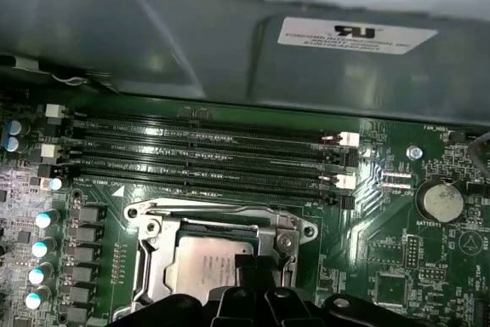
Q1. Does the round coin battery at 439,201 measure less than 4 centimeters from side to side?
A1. Yes.

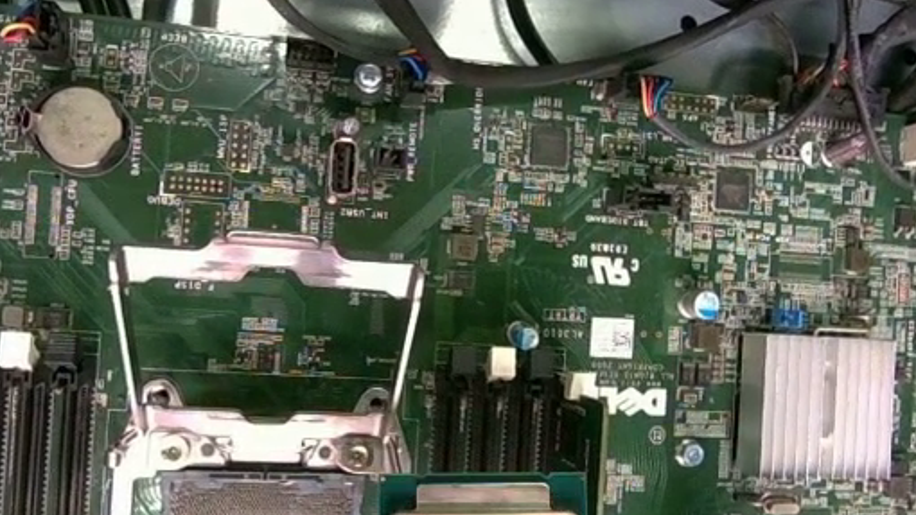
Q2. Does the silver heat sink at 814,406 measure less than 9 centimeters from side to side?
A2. Yes.

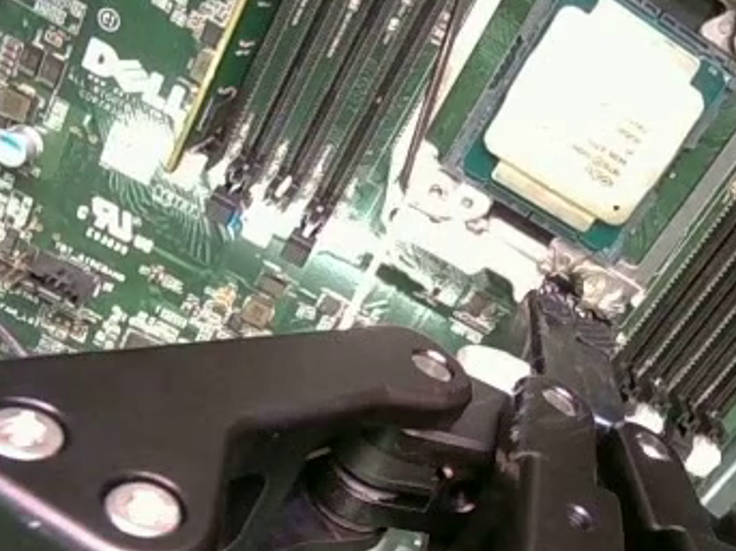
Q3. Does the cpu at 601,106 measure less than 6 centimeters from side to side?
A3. Yes.

